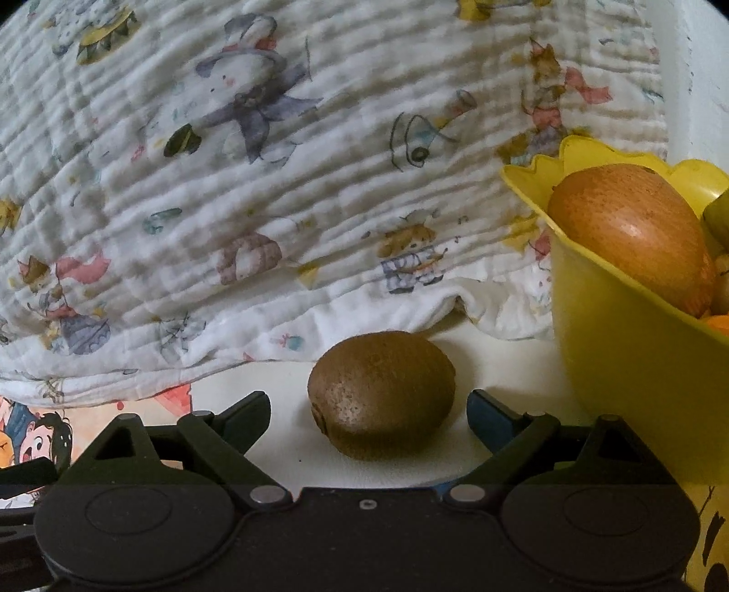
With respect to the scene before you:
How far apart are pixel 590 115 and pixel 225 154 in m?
0.207

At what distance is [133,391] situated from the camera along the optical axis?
0.598ft

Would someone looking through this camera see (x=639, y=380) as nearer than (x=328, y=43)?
Yes

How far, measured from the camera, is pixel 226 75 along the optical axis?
108 mm

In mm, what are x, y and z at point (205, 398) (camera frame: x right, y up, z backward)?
(-98, -51, -184)

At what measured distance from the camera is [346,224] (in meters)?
0.167

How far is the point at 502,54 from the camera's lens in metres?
0.118

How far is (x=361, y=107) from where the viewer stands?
0.128m

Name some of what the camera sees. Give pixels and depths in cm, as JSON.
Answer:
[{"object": "brown kiwi", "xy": [381, 394], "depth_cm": 13.1}, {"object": "yellow scalloped bowl", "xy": [638, 364], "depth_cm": 7.7}, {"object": "reddish-orange apple", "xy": [638, 237], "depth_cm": 8.6}]

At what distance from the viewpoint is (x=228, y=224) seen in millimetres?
151

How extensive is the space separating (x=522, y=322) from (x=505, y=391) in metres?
0.045

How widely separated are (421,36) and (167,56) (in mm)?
109

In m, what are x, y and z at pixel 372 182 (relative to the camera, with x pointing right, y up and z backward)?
(0.002, 0.062, -0.153)

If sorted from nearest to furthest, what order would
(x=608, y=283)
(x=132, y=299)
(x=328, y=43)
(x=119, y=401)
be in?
(x=608, y=283), (x=328, y=43), (x=132, y=299), (x=119, y=401)

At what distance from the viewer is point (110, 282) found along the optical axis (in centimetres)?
15.0

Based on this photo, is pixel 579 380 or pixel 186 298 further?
pixel 186 298

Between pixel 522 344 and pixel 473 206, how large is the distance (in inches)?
3.24

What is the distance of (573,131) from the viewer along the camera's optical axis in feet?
0.517
